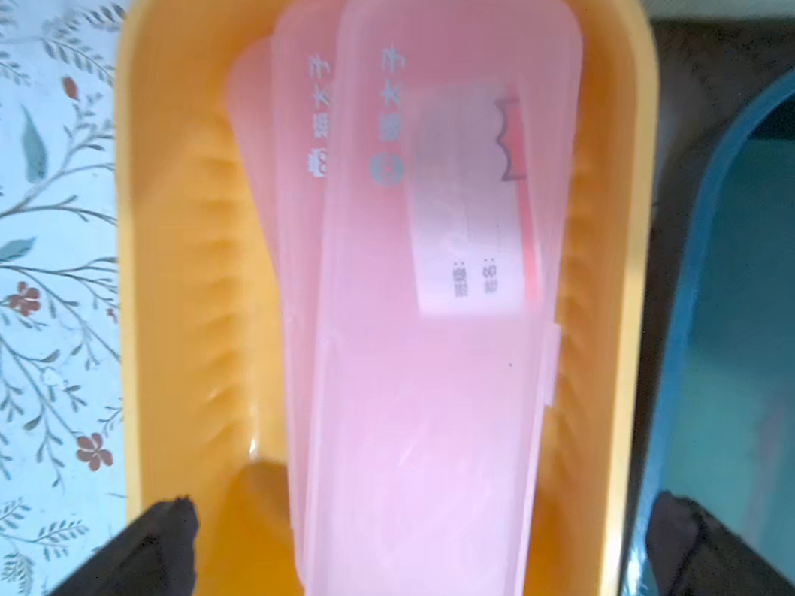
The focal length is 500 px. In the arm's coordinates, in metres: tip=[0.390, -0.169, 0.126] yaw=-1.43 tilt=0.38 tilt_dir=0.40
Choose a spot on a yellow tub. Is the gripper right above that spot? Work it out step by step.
Yellow tub: at (158, 233)
Where the gripper would land: (458, 394)
Offset right in the image ≈ -0.107 m
Offset up in the image ≈ 0.045 m
Image right, in the arm's axes = (cos(yaw), sin(yaw)) = (cos(-1.43), sin(-1.43)) = (0.140, -0.990)
Image up, in the arm's axes = (-sin(yaw), cos(yaw)) = (0.990, 0.140)
Move = offset right × image right + offset up × image up = -0.107 × (0.140, -0.990) + 0.045 × (0.990, 0.140) = (0.030, 0.112) m
New position = tip + move = (0.390, -0.169) + (0.030, 0.112) = (0.420, -0.057) m
Length of the move = √(0.030² + 0.112²) = 0.116 m
Lined up (within 0.02 m)? 0.116 ≥ 0.02, so no
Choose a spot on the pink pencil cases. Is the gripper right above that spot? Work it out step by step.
Pink pencil cases: at (421, 342)
Where the gripper would land: (458, 394)
Offset right in the image ≈ -0.011 m
Offset up in the image ≈ 0.016 m
Image right, in the arm's axes = (cos(yaw), sin(yaw)) = (cos(-1.43), sin(-1.43)) = (0.140, -0.990)
Image up, in the arm's axes = (-sin(yaw), cos(yaw)) = (0.990, 0.140)
Move = offset right × image right + offset up × image up = -0.011 × (0.140, -0.990) + 0.016 × (0.990, 0.140) = (0.014, 0.013) m
New position = tip + move = (0.390, -0.169) + (0.014, 0.013) = (0.404, -0.156) m
Length of the move = √(0.014² + 0.013²) = 0.019 m
Lined up (within 0.02 m)? 0.019 < 0.02, so yes
